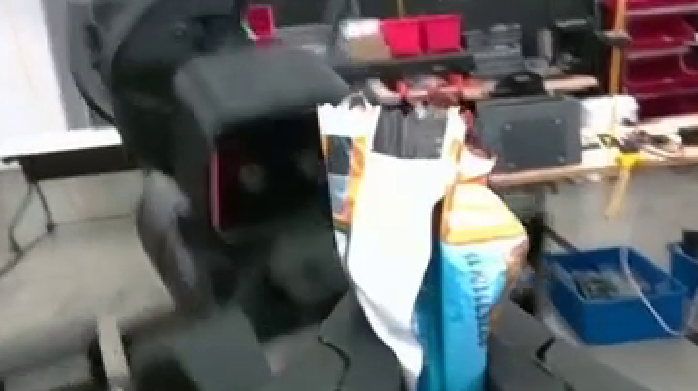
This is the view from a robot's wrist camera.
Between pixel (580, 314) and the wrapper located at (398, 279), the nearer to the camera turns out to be the wrapper located at (398, 279).
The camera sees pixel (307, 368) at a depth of 0.07 m.
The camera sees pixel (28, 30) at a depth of 4.69 m.
